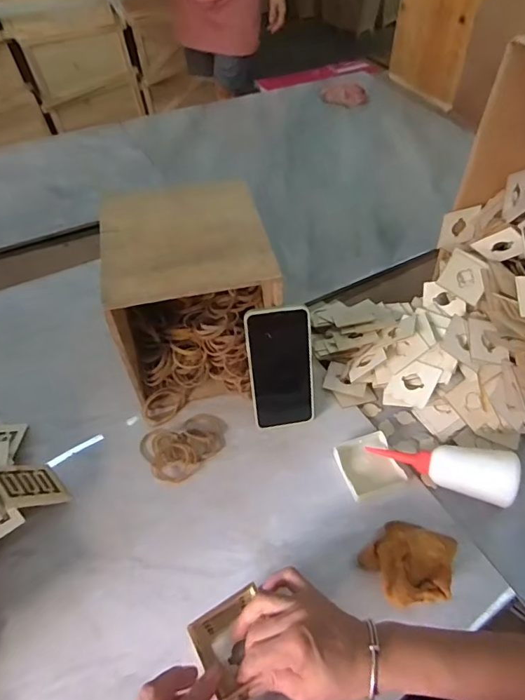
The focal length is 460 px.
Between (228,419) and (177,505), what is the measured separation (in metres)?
0.134

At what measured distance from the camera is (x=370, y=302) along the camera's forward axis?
788mm

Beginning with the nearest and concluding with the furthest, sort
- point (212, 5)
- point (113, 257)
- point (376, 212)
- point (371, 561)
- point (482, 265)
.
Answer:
point (371, 561) → point (113, 257) → point (482, 265) → point (376, 212) → point (212, 5)

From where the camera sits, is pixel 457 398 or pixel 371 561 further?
pixel 457 398

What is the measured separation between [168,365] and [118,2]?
81.00 inches

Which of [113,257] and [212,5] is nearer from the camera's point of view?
[113,257]

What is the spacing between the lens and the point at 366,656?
34.7 cm

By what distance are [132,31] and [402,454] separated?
2.282 m

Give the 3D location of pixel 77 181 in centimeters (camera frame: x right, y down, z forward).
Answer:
(-40.1, -36.9, 105.8)

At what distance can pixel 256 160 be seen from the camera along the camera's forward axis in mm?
1118

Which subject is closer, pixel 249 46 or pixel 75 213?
pixel 75 213

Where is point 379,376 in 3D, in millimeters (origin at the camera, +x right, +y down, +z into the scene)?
(169, 38, 647)

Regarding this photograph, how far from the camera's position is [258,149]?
45.42 inches

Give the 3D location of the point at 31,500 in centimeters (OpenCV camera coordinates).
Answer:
(-25.6, 16.9, 54.1)

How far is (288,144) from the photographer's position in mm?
1173

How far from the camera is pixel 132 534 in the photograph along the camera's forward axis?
1.800 ft

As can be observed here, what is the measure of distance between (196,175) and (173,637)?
3.009ft

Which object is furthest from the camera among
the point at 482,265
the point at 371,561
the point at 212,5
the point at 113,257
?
the point at 212,5

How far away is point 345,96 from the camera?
4.357 ft

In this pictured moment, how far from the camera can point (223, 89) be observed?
216.2 cm

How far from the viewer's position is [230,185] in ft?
2.210

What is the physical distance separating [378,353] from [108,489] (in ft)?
1.284

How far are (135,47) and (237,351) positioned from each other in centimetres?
210.2
